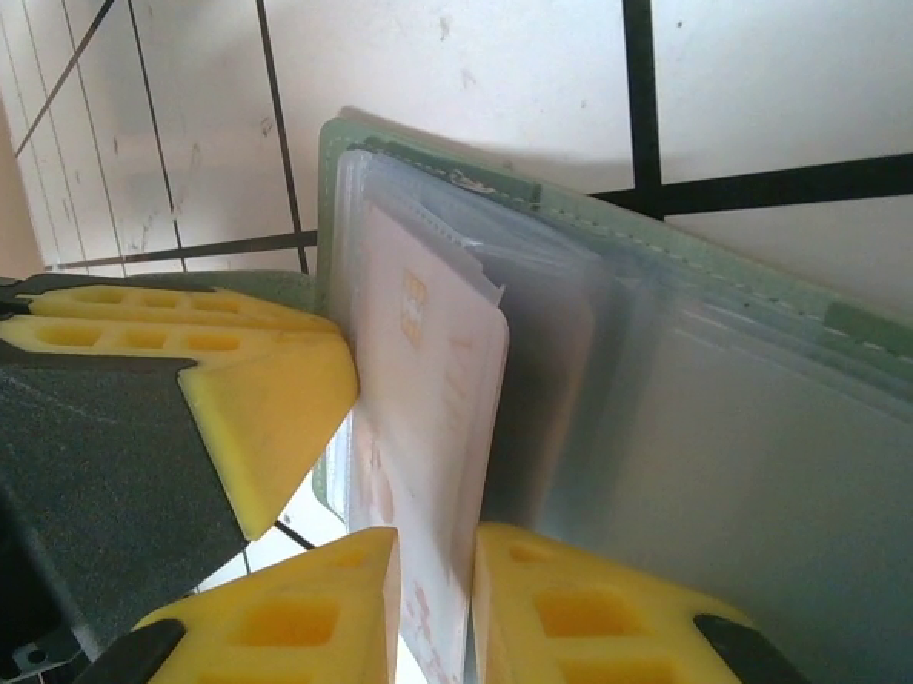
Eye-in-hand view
If the gripper traveled in a straight line from the camera to each object, which trip would be longer, the dark strip at column 303, row 265 or the pale VIP card at column 429, row 329? the dark strip
If a function returns true when its first argument is nearer the camera, does `check(the pale VIP card at column 429, row 329, the dark strip at column 303, row 265)` return true? yes
